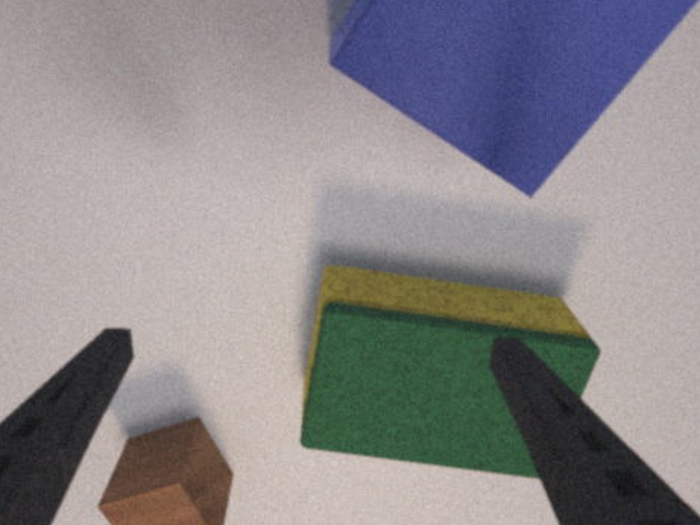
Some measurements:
Where along the depth axis is the block at pixel (517,2), counting from the camera? Round it. Say it as you would aloud.
eleven centimetres
Which is at less depth: the spot at (266,29) or the spot at (228,405)?
the spot at (266,29)
what depth is the sponge at pixel (428,369) at
Round it. Say it as you would aloud.
eighteen centimetres
Could you work out the distance between the sponge at pixel (428,369) and the block at pixel (517,2)? Round it. Say it as you would aloud.
eleven centimetres
whether the spot at (518,314) is farther from the viewer than the spot at (679,489)
(Y/N)
N
Work out how far the spot at (17,216) is from the camera's viewpoint. Round it. Say it as you would aloud.
nineteen centimetres
What's the depth to the spot at (312,325)? Round it. Say it as you would aloud.
twenty-one centimetres
Please report the distance between the lens and the spot at (431,105). Round it. Say it as you would aloud.
twelve centimetres
